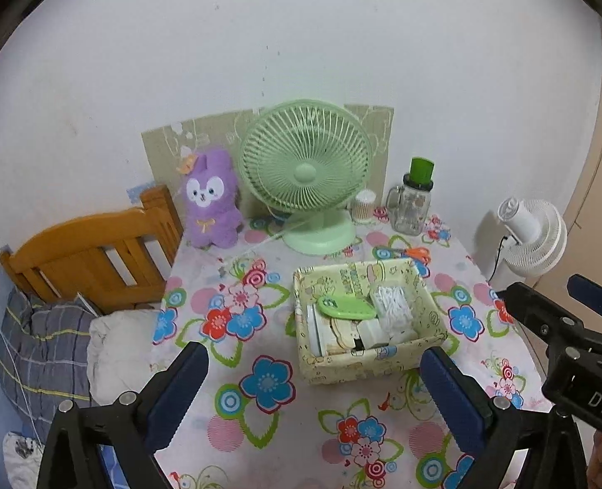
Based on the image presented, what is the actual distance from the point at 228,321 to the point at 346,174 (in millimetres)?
327

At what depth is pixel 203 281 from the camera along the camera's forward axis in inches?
20.41

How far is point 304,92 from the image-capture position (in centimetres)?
50.2

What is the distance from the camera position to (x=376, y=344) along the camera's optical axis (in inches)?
13.50

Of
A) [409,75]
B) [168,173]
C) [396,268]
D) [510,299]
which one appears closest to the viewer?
[510,299]

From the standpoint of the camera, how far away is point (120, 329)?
484 mm

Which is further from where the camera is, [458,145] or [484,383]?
[458,145]

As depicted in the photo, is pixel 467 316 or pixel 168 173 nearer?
pixel 467 316

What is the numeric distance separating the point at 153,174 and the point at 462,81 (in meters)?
0.840

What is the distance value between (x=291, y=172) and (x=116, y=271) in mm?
724

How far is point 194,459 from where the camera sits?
24.8cm

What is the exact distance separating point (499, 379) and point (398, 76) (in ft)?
2.210

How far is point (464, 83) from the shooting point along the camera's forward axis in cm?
48.2

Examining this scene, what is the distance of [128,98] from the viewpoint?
424 mm

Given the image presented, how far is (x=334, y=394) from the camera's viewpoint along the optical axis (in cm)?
33.0

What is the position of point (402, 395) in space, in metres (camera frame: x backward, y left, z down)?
(-0.317, -0.153, 0.225)

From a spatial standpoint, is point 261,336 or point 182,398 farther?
point 261,336

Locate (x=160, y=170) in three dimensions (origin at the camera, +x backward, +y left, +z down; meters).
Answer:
(-0.560, 0.354, -0.195)

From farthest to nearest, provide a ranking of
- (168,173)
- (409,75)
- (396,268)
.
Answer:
(168,173), (409,75), (396,268)

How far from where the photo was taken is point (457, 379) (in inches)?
2.83

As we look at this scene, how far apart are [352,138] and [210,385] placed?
1.464ft

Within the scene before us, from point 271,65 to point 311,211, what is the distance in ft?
1.107

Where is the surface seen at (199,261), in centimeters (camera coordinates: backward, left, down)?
(-56.8, 23.8, 3.6)
